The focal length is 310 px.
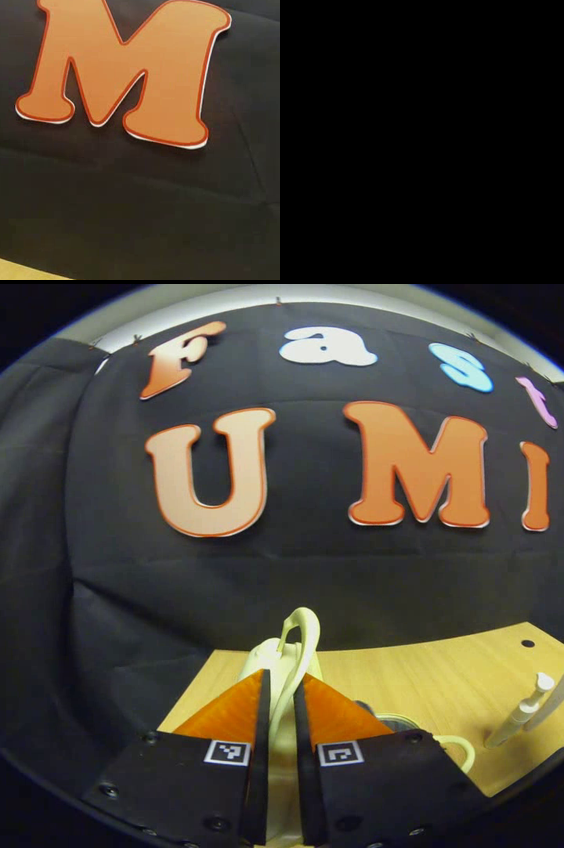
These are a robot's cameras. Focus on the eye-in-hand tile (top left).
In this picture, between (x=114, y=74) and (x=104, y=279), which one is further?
(x=104, y=279)

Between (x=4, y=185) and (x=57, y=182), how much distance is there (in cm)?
12.0

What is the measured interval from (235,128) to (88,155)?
0.264 metres

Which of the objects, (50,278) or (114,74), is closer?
(114,74)

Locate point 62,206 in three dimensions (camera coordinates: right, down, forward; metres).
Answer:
(-0.149, 0.144, 0.560)

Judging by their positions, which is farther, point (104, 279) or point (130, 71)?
point (104, 279)

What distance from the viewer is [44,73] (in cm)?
52.6

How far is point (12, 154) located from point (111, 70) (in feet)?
0.854

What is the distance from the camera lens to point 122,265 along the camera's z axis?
0.567 meters

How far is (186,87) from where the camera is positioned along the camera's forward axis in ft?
1.648

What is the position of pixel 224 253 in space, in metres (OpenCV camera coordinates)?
(0.170, 0.243, 0.540)

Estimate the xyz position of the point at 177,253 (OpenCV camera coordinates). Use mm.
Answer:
(76, 246, 550)

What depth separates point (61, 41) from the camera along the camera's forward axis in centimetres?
51.8

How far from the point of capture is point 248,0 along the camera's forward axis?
0.486 m

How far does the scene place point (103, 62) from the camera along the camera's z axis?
1.681 ft

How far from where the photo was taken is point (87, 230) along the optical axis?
0.562 meters

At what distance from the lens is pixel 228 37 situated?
1.610ft

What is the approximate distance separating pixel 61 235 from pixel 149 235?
0.178 meters

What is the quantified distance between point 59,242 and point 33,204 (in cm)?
10.4

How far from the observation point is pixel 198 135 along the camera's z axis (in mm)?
510

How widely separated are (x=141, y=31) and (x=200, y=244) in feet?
1.491
